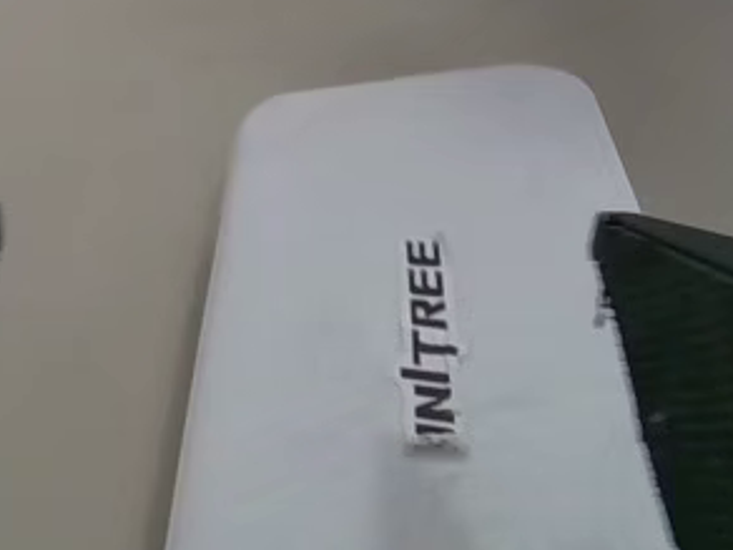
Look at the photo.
Query: Which has the larger depth value, the case at [438, 425] or the spot at [237, 305]?
Result: The spot at [237, 305]
Query: Which has the larger depth value, the spot at [94, 541] or the spot at [643, 259]?
Result: The spot at [94, 541]
Query: Which has the larger depth value, the spot at [387, 496] or the spot at [269, 136]?
Result: The spot at [269, 136]
Query: Which has the larger depth value, the spot at [428, 538] or the spot at [194, 277]?
Result: The spot at [194, 277]
Query: Between the spot at [387, 496] and the case at [438, 425], what's the distance?
Result: Around 1.7 cm
